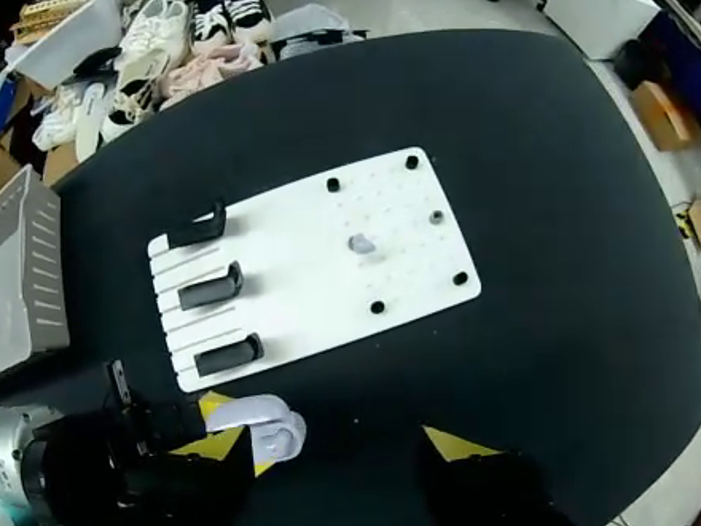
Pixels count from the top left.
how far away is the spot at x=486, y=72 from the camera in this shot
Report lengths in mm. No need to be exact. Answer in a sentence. I'd say 365 mm.
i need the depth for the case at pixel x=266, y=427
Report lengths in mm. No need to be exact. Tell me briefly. 162 mm or so.
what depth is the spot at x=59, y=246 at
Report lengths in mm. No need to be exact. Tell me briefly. Around 317 mm.
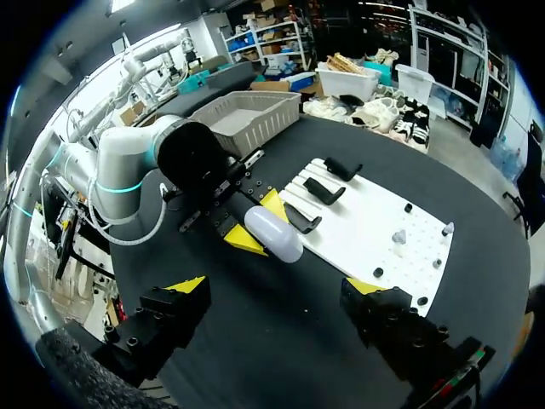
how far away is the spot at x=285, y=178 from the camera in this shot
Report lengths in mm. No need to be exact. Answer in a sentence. I'd say 339 mm.
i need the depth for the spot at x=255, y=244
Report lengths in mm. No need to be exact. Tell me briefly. 146 mm or so.
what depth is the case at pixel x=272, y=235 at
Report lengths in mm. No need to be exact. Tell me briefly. Around 127 mm.
